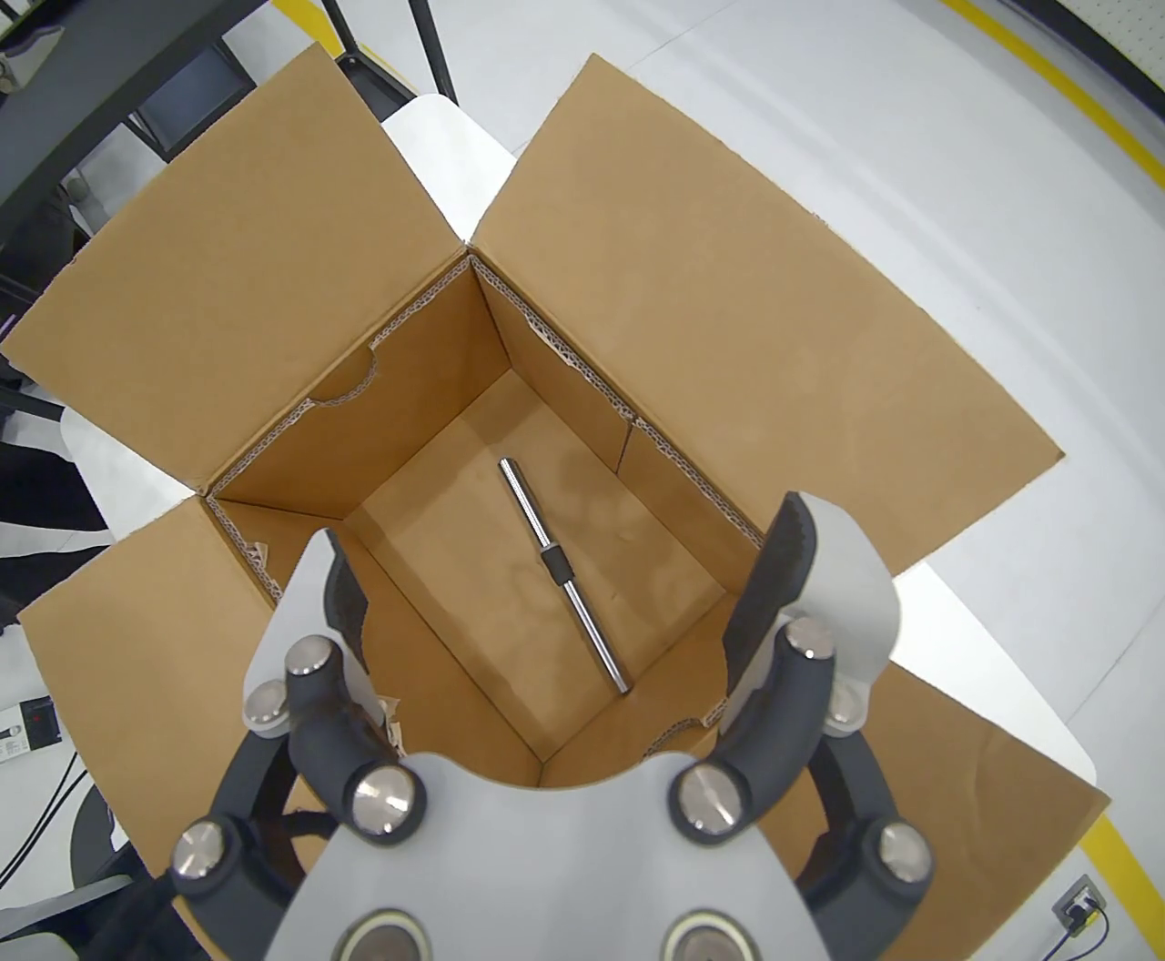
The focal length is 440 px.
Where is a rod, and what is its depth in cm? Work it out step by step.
Position in the image: (552, 551)
Edges: (504, 458), (622, 693)
Apparent size = √((622 − 504)² + (693 − 458)²) = 263 px
Real size ≈ 21.9 cm
Distance from the camera = focal length × real size / apparent size = 440 × 21.9 / 263 = 36.6 cm
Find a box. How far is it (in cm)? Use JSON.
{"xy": [677, 351], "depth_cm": 22.6}
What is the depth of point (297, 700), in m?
0.07
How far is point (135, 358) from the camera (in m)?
0.22
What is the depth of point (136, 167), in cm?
122.7
